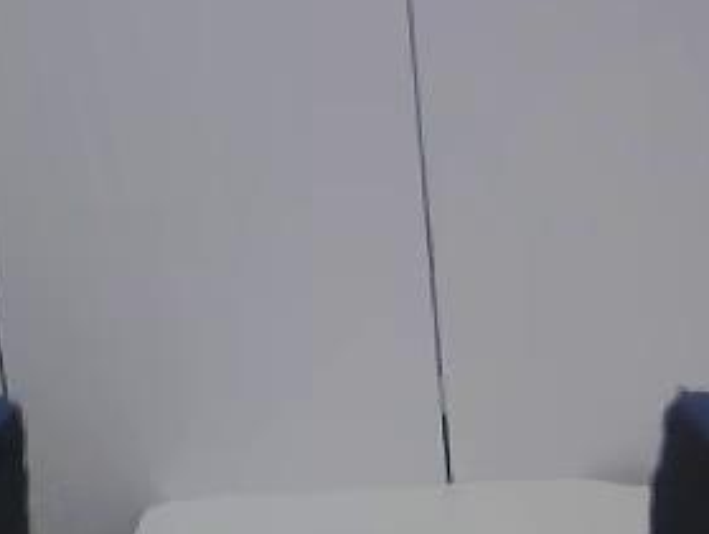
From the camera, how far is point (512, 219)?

105.9 centimetres

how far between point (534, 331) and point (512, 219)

10.2 centimetres

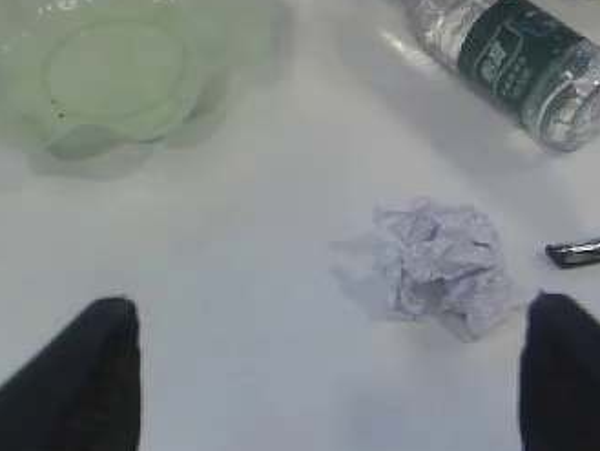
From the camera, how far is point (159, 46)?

57.8 centimetres

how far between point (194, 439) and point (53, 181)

17.9 centimetres

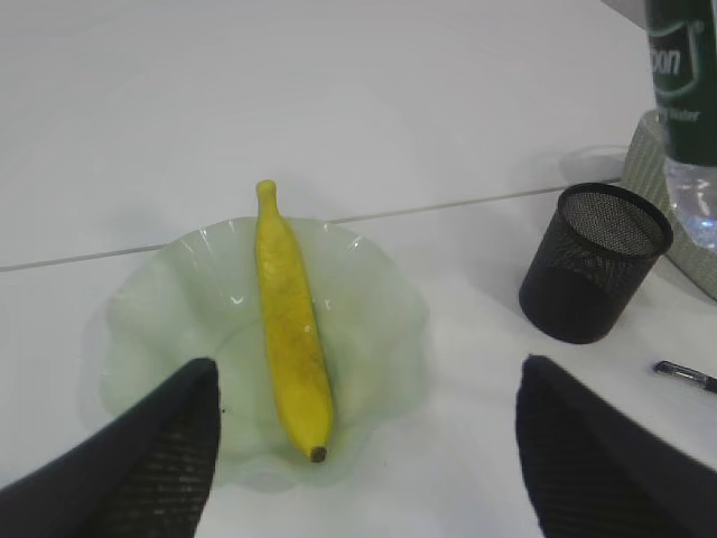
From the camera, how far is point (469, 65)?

79.4 centimetres

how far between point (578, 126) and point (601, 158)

7.0 centimetres

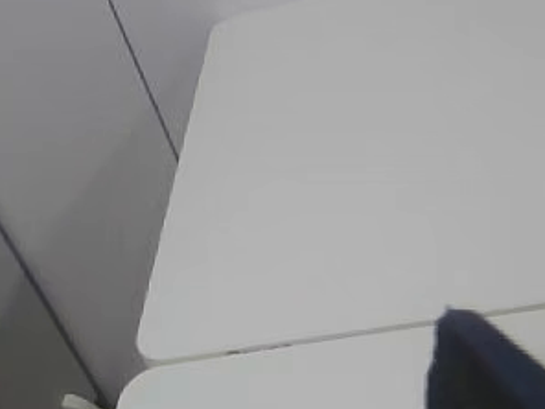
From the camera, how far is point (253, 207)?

81.9 centimetres

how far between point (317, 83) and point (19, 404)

78.8 centimetres

